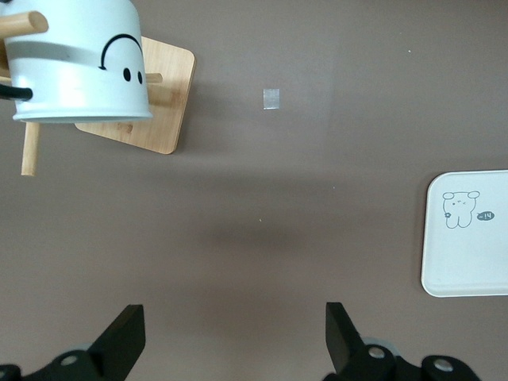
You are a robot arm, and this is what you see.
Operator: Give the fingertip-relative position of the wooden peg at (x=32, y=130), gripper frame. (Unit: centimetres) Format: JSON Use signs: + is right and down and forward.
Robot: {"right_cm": -17, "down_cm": -11, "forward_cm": 10}
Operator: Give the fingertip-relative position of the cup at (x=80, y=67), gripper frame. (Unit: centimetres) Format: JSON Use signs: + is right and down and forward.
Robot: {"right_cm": -10, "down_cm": -14, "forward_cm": 4}
